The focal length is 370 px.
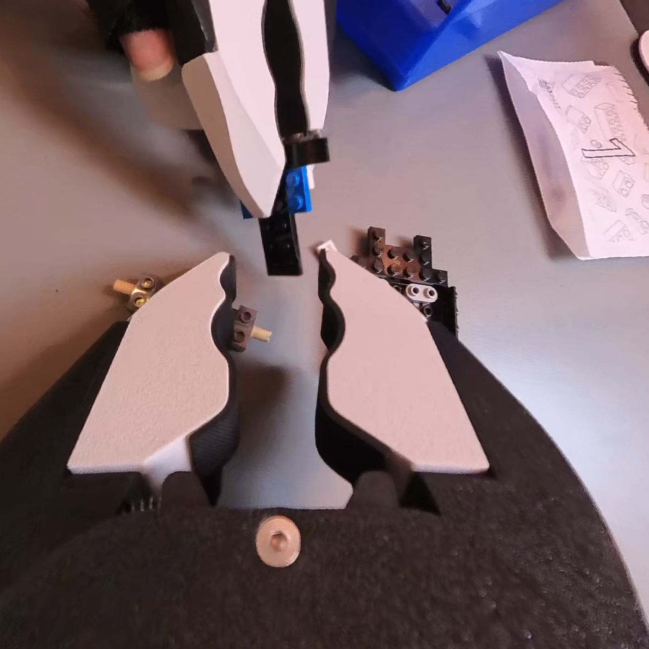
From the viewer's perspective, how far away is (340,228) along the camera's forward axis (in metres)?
0.181

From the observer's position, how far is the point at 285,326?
6.47 inches

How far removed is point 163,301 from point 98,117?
122 mm

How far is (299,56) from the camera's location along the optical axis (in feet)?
0.400

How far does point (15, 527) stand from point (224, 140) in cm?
10.5

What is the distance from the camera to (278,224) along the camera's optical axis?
0.448 feet

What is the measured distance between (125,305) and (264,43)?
115 millimetres

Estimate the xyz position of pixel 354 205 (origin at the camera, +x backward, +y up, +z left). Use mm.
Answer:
(-185, 63, -14)

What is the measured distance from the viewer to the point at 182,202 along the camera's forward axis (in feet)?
0.517

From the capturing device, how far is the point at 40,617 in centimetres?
4.4

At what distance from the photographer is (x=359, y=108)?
19.7 centimetres

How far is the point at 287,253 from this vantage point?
142 mm

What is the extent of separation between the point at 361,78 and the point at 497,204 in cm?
10.4

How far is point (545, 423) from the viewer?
19.7 cm

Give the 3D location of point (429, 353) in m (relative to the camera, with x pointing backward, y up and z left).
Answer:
(-0.090, -0.005, -0.023)

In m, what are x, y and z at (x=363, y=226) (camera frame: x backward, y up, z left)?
(-0.185, 0.051, -0.018)

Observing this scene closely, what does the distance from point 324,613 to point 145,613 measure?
0.021 metres
